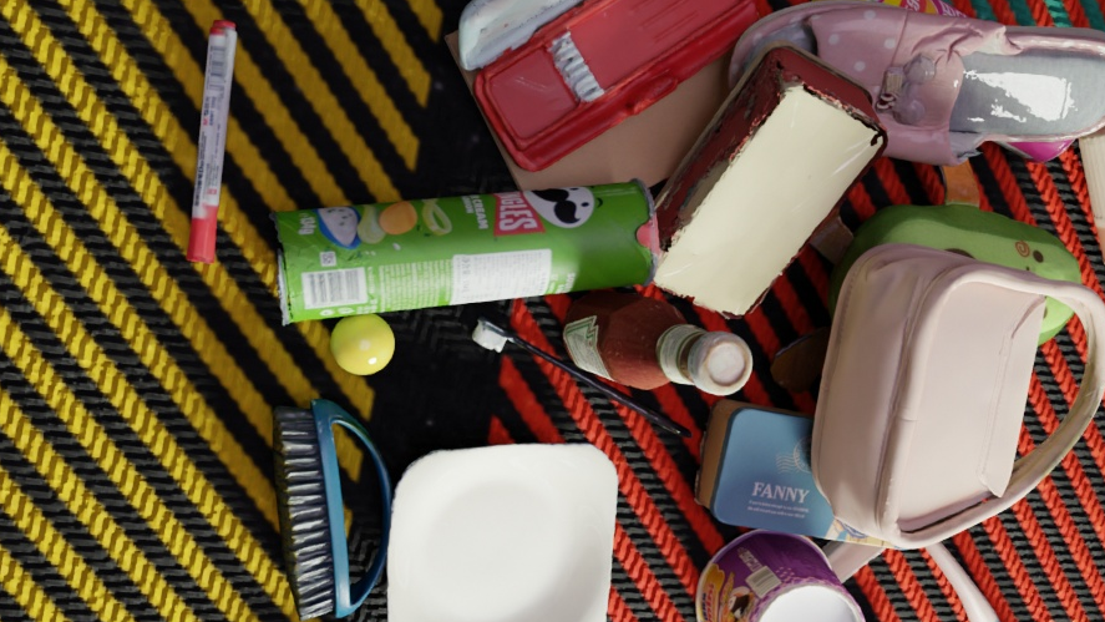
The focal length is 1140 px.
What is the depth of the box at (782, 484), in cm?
83.7
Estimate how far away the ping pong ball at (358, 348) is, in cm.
73.0
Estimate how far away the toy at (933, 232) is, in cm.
83.6
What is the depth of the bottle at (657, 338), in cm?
70.6
